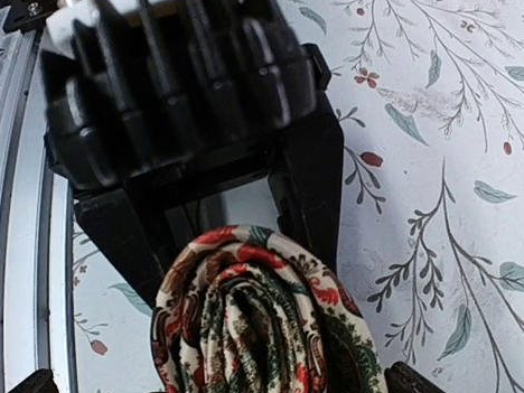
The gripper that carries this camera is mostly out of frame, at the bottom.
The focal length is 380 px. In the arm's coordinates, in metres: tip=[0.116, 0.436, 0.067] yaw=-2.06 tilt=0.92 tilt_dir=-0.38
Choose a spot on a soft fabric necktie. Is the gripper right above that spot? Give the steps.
Soft fabric necktie: at (264, 351)
Spot straight below the gripper: (239, 386)
Gap right in the image ≈ 0.012 m
Gap up in the image ≈ 0.011 m
Image right, in the arm's axes = (cos(yaw), sin(yaw)) = (cos(-2.06), sin(-2.06)) = (-0.470, -0.883)
Image up, in the arm's axes = (-sin(yaw), cos(yaw)) = (0.883, -0.470)
Move = gap right * image right + gap up * image up = 0.012 * (-0.470, -0.883) + 0.011 * (0.883, -0.470) = (0.004, -0.016) m
Goal = tip + move = (0.116, 0.436) + (0.004, -0.016) = (0.120, 0.420) m
Length of the move = sqrt(0.004^2 + (-0.016)^2) = 0.016 m
Lined up (within 0.02 m)? 0.016 < 0.02, so yes
